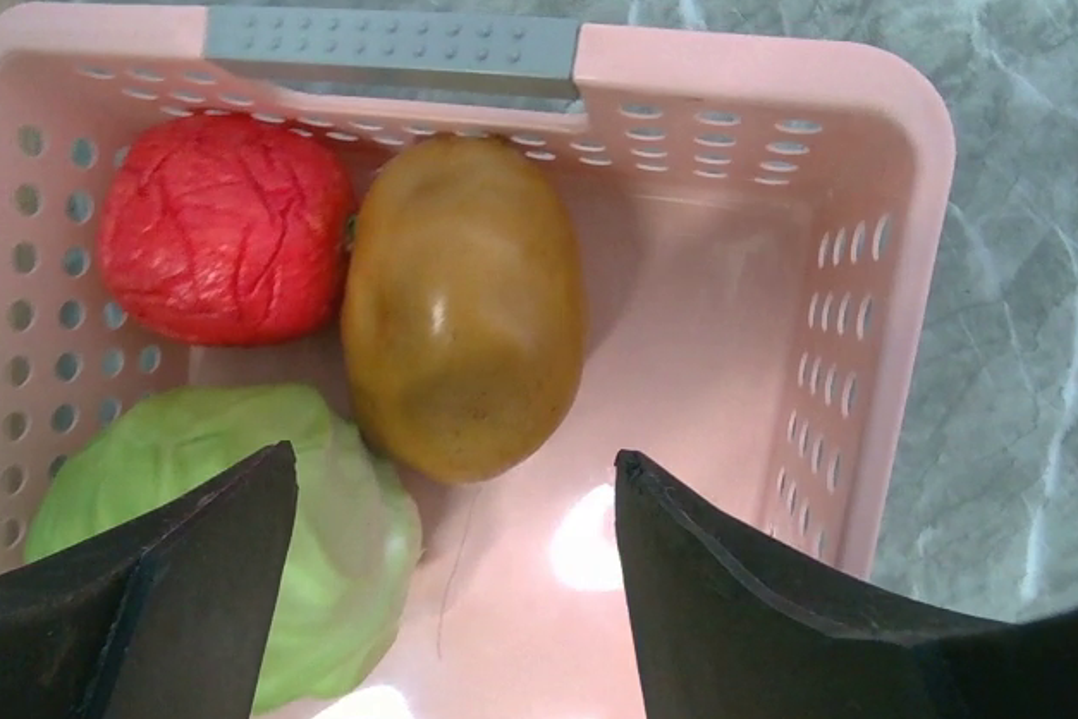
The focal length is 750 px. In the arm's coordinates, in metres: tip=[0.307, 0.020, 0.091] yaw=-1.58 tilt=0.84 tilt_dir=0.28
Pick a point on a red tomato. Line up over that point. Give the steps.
Red tomato: pixel (231, 198)
Spot straight below the gripper: (497, 435)
Offset right in the image: about -0.065 m
Offset up in the image: about 0.057 m
Image right, in the arm's axes = (cos(yaw), sin(yaw)) = (cos(-1.58), sin(-1.58)) = (-0.009, -1.000)
Image up, in the arm's axes = (-sin(yaw), cos(yaw)) = (1.000, -0.009)
Move = offset right * image right + offset up * image up = -0.065 * (-0.009, -1.000) + 0.057 * (1.000, -0.009) = (0.058, 0.064) m
Goal = tip + move = (0.307, 0.020) + (0.058, 0.064) = (0.365, 0.084) m
Length of the move = sqrt(0.058^2 + 0.064^2) = 0.086 m
Lined up before moving (within 0.02 m)? 0.086 >= 0.02, so no
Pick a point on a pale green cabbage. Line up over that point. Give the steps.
Pale green cabbage: pixel (195, 427)
Spot straight below the gripper: (497, 435)
Offset right in the image: about -0.067 m
Offset up in the image: about 0.002 m
Image right, in the arm's axes = (cos(yaw), sin(yaw)) = (cos(-1.58), sin(-1.58)) = (-0.009, -1.000)
Image up, in the arm's axes = (-sin(yaw), cos(yaw)) = (1.000, -0.009)
Move = offset right * image right + offset up * image up = -0.067 * (-0.009, -1.000) + 0.002 * (1.000, -0.009) = (0.003, 0.067) m
Goal = tip + move = (0.307, 0.020) + (0.003, 0.067) = (0.310, 0.087) m
Length of the move = sqrt(0.003^2 + 0.067^2) = 0.067 m
Lined up before moving (within 0.02 m)? 0.067 >= 0.02, so no
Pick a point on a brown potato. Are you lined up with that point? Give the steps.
Brown potato: pixel (463, 319)
Spot straight below the gripper: (497, 435)
Offset right in the image: about -0.005 m
Offset up in the image: about 0.029 m
Image right, in the arm's axes = (cos(yaw), sin(yaw)) = (cos(-1.58), sin(-1.58)) = (-0.009, -1.000)
Image up, in the arm's axes = (-sin(yaw), cos(yaw)) = (1.000, -0.009)
Move = offset right * image right + offset up * image up = -0.005 * (-0.009, -1.000) + 0.029 * (1.000, -0.009) = (0.029, 0.005) m
Goal = tip + move = (0.307, 0.020) + (0.029, 0.005) = (0.336, 0.025) m
Length of the move = sqrt(0.029^2 + 0.005^2) = 0.029 m
Lined up (within 0.02 m)? 0.029 >= 0.02, so no
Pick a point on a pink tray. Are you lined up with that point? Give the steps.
Pink tray: pixel (747, 160)
Spot straight below the gripper: (497, 435)
Offset right in the image: about 0.056 m
Offset up in the image: about 0.065 m
Image right, in the arm's axes = (cos(yaw), sin(yaw)) = (cos(-1.58), sin(-1.58)) = (-0.009, -1.000)
Image up, in the arm's axes = (-sin(yaw), cos(yaw)) = (1.000, -0.009)
Move = offset right * image right + offset up * image up = 0.056 * (-0.009, -1.000) + 0.065 * (1.000, -0.009) = (0.064, -0.057) m
Goal = tip + move = (0.307, 0.020) + (0.064, -0.057) = (0.371, -0.037) m
Length of the move = sqrt(0.064^2 + (-0.057)^2) = 0.086 m
Lined up (within 0.02 m)? 0.086 >= 0.02, so no
